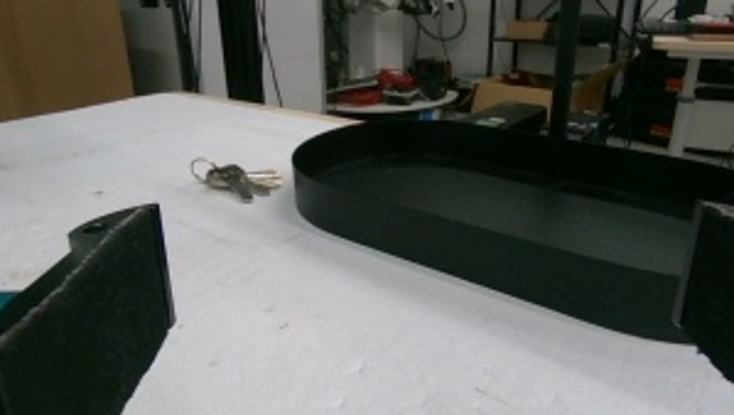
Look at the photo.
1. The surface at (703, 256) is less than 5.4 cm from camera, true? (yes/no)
No
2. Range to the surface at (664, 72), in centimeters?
243.5 cm
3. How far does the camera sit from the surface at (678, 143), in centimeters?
164.3 cm
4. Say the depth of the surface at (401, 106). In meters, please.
3.052 m
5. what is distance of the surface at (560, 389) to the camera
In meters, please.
0.187 m
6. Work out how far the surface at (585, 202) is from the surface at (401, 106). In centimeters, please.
277.6 cm
